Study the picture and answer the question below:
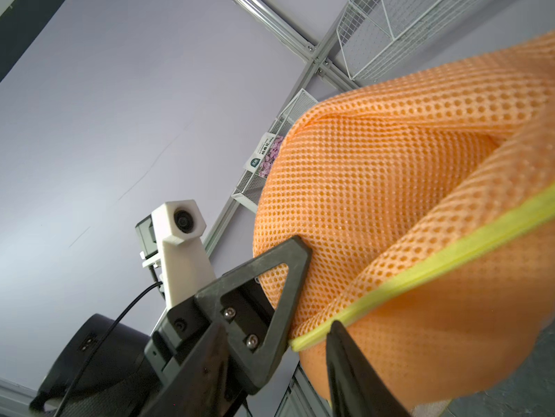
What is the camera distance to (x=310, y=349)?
0.423ft

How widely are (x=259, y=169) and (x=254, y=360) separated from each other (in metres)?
0.471

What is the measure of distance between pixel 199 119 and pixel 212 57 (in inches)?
6.45

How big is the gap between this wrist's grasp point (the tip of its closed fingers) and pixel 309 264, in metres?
0.043

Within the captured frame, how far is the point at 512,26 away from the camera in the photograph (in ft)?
1.340

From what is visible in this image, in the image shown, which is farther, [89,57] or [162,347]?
[89,57]

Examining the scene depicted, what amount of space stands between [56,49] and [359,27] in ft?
2.311

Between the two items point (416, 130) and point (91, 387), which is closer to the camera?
point (416, 130)

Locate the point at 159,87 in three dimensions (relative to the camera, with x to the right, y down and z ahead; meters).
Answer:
(-0.301, -0.285, 0.579)

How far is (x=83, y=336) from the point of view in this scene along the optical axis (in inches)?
7.17

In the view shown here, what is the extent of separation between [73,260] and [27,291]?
9.6cm

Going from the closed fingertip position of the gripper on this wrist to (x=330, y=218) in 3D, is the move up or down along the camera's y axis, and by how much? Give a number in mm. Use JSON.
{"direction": "up", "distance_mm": 44}

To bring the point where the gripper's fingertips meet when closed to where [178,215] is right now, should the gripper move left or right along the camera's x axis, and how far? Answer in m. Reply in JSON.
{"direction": "left", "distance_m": 0.076}

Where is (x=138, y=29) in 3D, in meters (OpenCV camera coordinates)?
(-0.348, -0.416, 0.567)

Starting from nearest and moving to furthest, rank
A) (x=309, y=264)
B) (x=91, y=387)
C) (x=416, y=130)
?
1. (x=416, y=130)
2. (x=309, y=264)
3. (x=91, y=387)

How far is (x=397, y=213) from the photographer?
11.3cm

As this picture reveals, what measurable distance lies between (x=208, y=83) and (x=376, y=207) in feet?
2.083

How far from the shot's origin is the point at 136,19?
1.854 ft

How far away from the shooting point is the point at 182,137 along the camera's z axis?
59.3cm

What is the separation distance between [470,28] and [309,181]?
559mm

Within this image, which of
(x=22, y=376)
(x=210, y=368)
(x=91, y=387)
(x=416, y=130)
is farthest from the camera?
(x=22, y=376)

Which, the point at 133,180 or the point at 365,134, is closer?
the point at 365,134

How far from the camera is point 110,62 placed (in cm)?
54.7

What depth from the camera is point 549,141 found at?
0.070m

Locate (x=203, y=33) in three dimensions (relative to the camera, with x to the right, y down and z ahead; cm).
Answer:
(-20.1, -43.9, 61.5)

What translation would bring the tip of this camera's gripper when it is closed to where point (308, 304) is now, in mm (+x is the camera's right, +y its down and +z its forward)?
(18, 1, 34)

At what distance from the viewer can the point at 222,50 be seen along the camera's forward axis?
0.630 metres
